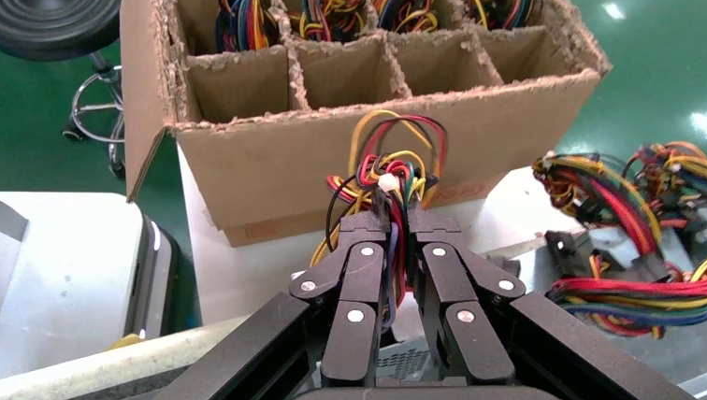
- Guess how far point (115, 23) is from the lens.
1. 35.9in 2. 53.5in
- 1.
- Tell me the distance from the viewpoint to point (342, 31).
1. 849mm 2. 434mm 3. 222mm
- 2.
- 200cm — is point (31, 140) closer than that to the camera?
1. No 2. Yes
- 2.
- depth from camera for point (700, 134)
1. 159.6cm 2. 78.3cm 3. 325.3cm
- 1.
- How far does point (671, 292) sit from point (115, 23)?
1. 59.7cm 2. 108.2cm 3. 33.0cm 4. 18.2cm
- 2.
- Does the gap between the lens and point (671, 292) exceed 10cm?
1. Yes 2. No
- 1.
